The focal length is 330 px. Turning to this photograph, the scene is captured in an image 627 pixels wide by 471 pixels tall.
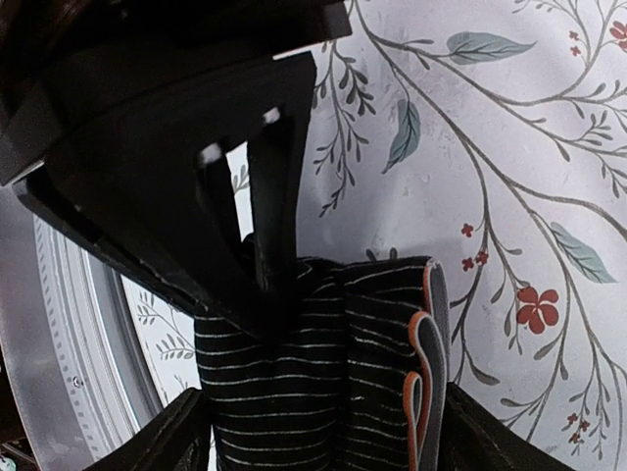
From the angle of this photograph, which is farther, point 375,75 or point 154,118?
point 375,75

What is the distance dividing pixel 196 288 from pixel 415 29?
114 mm

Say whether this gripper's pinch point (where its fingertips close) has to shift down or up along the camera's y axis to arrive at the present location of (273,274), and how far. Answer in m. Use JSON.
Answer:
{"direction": "up", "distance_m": 0.041}

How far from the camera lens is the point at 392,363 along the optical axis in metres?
0.081

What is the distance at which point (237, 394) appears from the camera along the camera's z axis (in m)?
0.086

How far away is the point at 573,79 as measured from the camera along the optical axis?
0.079 metres

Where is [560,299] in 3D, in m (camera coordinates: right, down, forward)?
(0.076, 0.020, 0.082)

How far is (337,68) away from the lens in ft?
0.390

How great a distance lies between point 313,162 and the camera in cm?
12.2

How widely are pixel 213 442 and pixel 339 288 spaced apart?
0.065m

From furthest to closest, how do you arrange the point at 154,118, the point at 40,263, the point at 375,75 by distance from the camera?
the point at 40,263 > the point at 375,75 > the point at 154,118

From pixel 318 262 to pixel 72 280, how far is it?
22.6cm

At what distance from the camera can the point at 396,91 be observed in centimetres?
10.8

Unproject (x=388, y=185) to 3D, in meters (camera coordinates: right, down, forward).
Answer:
(0.025, -0.016, 0.109)

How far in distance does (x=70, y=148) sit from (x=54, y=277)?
289 millimetres

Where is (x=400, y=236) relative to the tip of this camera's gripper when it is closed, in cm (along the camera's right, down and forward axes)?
(2.7, -5.1, 1.4)

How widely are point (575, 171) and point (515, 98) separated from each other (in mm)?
30

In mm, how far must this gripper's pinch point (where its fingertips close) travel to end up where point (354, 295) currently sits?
36

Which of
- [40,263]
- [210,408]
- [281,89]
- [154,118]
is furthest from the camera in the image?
[40,263]

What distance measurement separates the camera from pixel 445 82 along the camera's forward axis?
0.100 metres

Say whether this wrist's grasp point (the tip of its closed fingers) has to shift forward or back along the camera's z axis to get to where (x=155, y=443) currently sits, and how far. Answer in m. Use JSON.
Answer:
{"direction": "back", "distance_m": 0.033}

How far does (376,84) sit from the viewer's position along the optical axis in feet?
0.366

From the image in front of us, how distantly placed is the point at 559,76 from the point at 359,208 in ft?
0.280

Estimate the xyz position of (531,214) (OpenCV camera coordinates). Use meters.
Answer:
(0.066, -0.006, 0.088)

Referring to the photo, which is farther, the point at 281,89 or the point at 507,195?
the point at 507,195

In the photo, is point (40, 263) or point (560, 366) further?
point (40, 263)

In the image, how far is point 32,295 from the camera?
276mm
